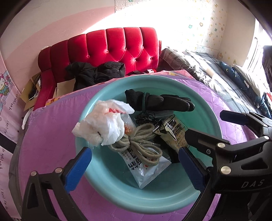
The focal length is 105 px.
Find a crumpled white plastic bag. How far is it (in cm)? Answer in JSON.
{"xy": [103, 122], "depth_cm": 12.0}
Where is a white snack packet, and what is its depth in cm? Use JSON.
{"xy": [144, 170], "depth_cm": 16.1}
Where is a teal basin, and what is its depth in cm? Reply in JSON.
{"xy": [136, 79], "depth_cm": 23.2}
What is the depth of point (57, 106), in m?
0.290
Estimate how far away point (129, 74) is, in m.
0.994
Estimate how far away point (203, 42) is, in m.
1.100
